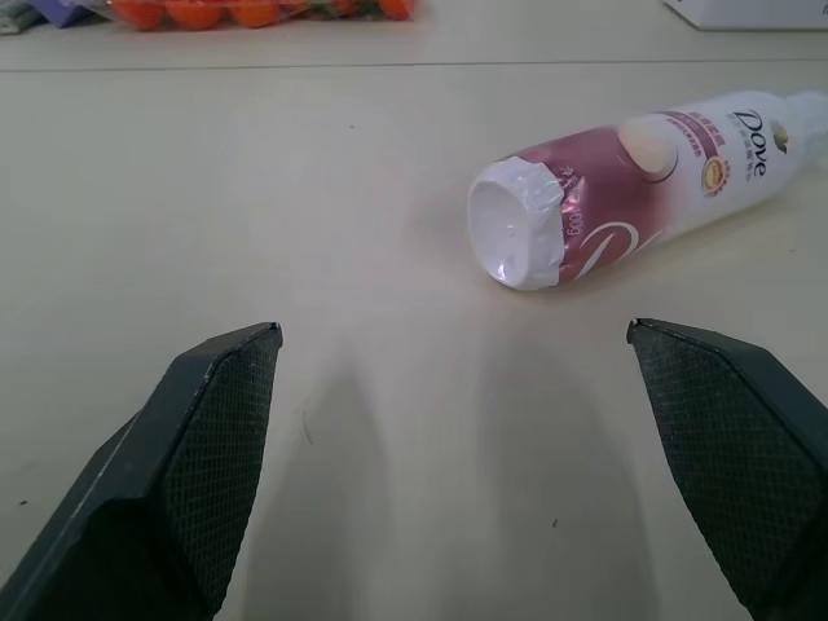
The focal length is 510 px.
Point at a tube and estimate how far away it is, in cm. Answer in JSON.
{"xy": [633, 180], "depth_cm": 14.1}
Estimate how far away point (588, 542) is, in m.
0.097
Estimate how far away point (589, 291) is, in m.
0.153
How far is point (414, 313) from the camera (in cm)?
14.6
